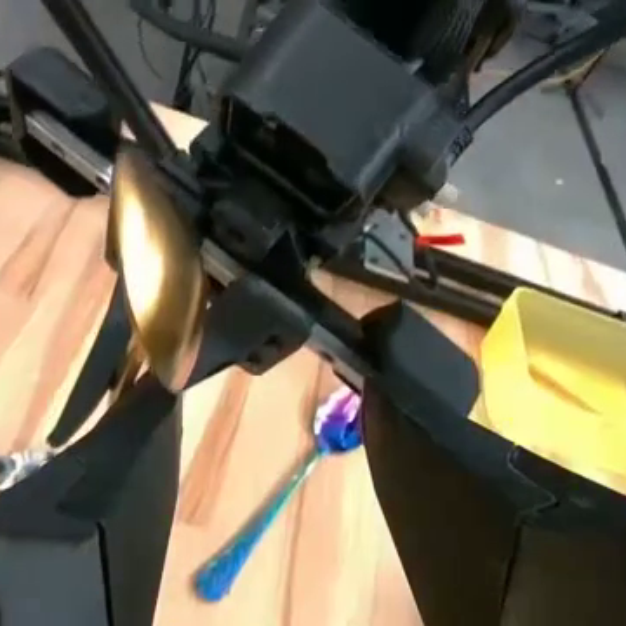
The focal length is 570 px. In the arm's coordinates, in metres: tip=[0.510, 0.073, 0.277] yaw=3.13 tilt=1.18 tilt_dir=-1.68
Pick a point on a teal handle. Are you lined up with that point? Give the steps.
Teal handle: pixel (218, 574)
Going straight down, the gripper lands: below the image
Offset right in the image ≈ 0.044 m
Offset up in the image ≈ 0.069 m
Image right, in the arm's axes = (cos(yaw), sin(yaw)) = (cos(3.13), sin(3.13)) = (-1.000, 0.012)
Image up, in the arm's axes = (-sin(yaw), cos(yaw)) = (-0.012, -1.000)
Move = offset right × image right + offset up × image up = 0.044 × (-1.000, 0.012) + 0.069 × (-0.012, -1.000) = (-0.045, -0.068) m
New position = tip + move = (0.510, 0.073) + (-0.045, -0.068) = (0.465, 0.005) m
Length of the move = √((-0.045)² + (-0.068)²) = 0.082 m
Lined up (within 0.02 m)? 0.082 ≥ 0.02, so no
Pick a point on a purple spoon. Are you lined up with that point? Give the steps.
Purple spoon: pixel (336, 432)
Going straight down, the gripper lands: below the image
Offset right in the image ≈ 0.127 m
Offset up in the image ≈ 0.172 m
Image right, in the arm's axes = (cos(yaw), sin(yaw)) = (cos(3.13), sin(3.13)) = (-1.000, 0.012)
Image up, in the arm's axes = (-sin(yaw), cos(yaw)) = (-0.012, -1.000)
Move = offset right × image right + offset up × image up = 0.127 × (-1.000, 0.012) + 0.172 × (-0.012, -1.000) = (-0.129, -0.170) m
New position = tip + move = (0.510, 0.073) + (-0.129, -0.170) = (0.381, -0.097) m
Length of the move = √((-0.129)² + (-0.170)²) = 0.213 m
Lined up (within 0.02 m)? 0.213 ≥ 0.02, so no
